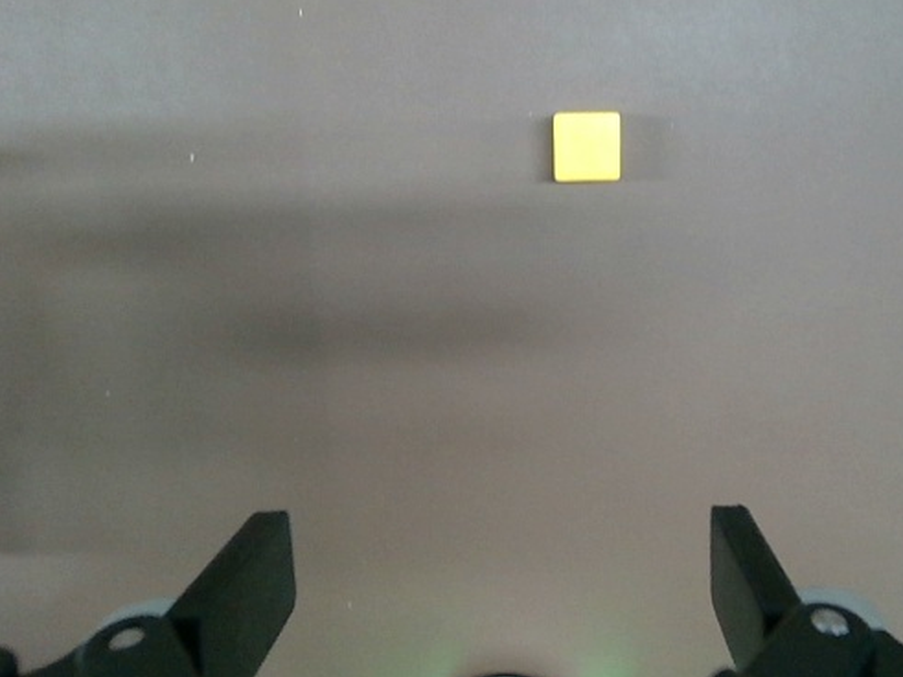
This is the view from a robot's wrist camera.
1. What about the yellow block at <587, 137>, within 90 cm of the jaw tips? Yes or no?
Yes
